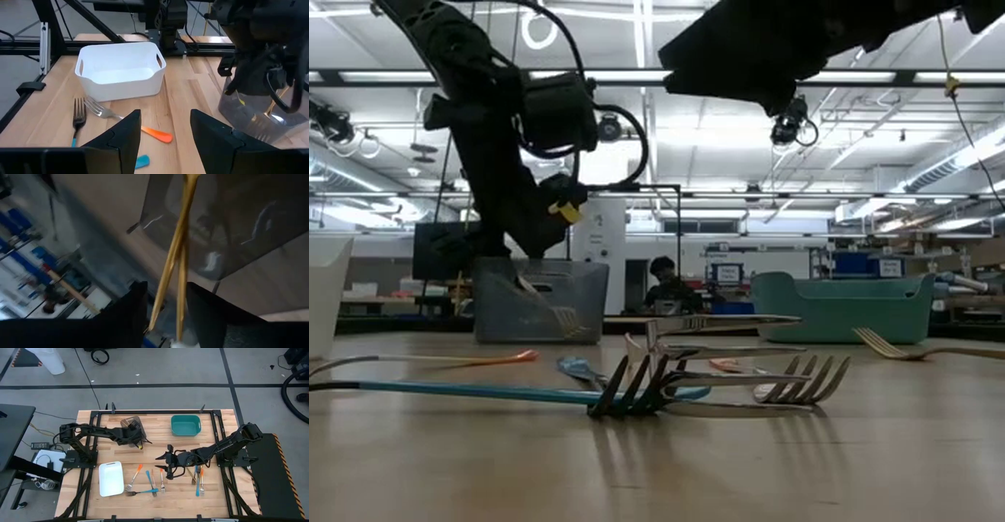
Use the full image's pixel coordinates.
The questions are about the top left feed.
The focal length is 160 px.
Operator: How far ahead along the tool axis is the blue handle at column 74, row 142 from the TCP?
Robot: 13.2 cm.
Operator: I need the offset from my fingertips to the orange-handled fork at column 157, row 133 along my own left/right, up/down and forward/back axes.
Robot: Left by 0.3 cm; down by 13.6 cm; forward by 15.8 cm.
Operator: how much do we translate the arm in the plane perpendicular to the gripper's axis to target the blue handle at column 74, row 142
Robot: Left by 15.4 cm; down by 13.6 cm.
